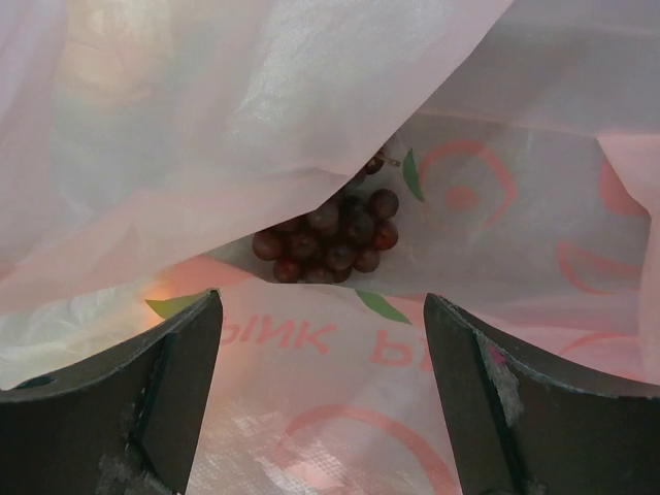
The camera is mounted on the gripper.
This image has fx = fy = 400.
What distance separates point (531, 406) from the camera?
Answer:
7.2cm
Find the distance between the bag @ (464, 113) and the camera.
Answer:
26.6cm
I'd like to know which is nearer the camera: point (657, 246) or point (87, 418).
Answer:
point (87, 418)
Is the camera closer to point (438, 380) than to point (547, 119)? (Y/N)
Answer:
Y
Between point (138, 397) and point (547, 258), which is further from where the shot was taken?
Answer:
point (547, 258)
Between point (547, 119) and the bag @ (464, 113), what's the distance?
Answer:
5.1cm
